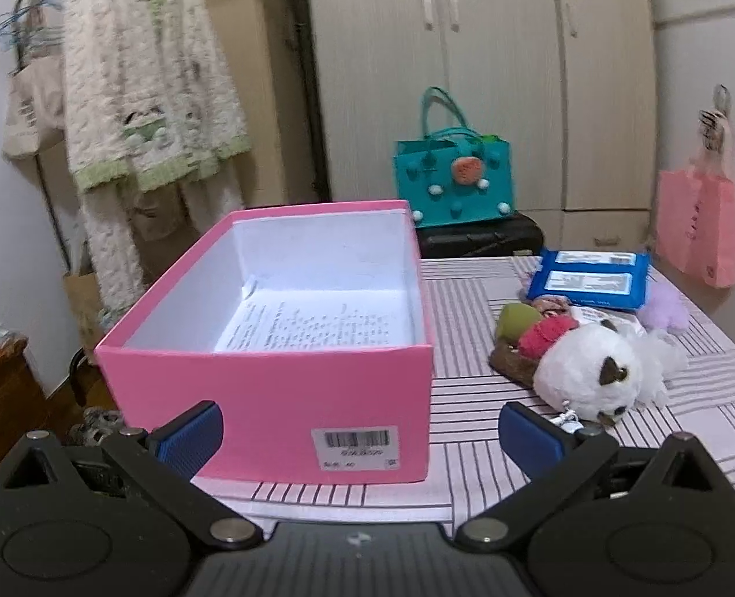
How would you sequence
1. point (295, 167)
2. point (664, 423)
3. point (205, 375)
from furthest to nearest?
point (295, 167), point (664, 423), point (205, 375)

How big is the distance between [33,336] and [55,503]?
1.519 meters

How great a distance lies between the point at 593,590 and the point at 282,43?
147.2cm

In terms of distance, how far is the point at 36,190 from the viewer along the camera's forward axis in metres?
1.112

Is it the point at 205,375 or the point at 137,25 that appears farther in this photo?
the point at 137,25

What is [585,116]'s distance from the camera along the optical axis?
3.548 ft

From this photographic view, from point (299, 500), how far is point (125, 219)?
88.3 centimetres

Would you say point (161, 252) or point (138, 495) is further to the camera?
point (161, 252)

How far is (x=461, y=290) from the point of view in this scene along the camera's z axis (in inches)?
19.82

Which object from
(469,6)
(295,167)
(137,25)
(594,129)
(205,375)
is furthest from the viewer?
(295,167)

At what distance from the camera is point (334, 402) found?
0.228m

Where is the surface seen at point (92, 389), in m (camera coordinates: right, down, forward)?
(-1.036, 0.341, 1.365)

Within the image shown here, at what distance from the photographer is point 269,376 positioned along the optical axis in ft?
0.728

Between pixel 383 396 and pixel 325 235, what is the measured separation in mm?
287

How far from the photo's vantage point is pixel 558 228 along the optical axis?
1249 mm

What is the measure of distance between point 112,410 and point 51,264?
1.827ft

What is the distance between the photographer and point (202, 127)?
1.048 meters

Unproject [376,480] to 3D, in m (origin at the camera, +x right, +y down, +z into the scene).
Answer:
(0.006, 0.117, 0.261)

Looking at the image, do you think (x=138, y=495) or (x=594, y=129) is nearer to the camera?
(x=138, y=495)

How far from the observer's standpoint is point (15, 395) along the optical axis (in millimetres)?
733

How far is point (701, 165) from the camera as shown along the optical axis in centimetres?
84.3

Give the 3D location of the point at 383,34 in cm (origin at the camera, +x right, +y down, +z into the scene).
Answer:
(4.6, -70.7, 100.4)

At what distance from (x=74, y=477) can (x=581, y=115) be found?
1357mm
